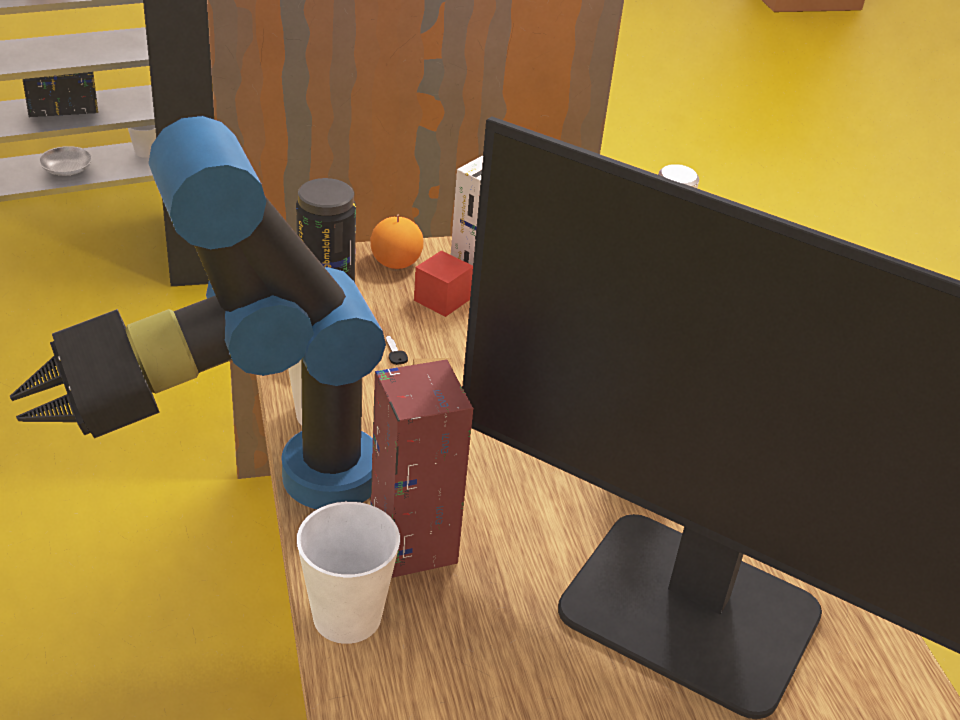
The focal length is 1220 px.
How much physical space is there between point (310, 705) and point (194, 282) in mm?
1764

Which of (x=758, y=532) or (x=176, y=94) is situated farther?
(x=176, y=94)

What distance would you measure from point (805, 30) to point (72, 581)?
10.192 feet

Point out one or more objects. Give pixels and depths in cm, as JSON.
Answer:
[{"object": "key", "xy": [395, 353], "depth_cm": 144.7}, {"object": "cube", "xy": [443, 283], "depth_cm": 149.1}]

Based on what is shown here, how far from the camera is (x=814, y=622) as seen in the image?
1164mm

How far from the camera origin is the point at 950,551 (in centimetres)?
97.5

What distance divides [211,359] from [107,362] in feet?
0.292

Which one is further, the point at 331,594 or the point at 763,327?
the point at 331,594

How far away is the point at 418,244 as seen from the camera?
1565 millimetres

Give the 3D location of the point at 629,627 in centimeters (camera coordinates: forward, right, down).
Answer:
(114.2, 14.0, 25.0)

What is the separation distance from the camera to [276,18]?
171.2 cm

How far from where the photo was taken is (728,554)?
1117 millimetres

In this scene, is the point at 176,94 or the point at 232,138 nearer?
the point at 232,138

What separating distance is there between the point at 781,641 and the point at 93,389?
665 millimetres

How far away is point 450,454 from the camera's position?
1.101 meters

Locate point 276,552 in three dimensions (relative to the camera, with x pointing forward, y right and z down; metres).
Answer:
(2.105, -0.351, 0.332)

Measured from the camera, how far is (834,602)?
3.934 feet

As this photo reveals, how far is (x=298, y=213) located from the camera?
4.782ft
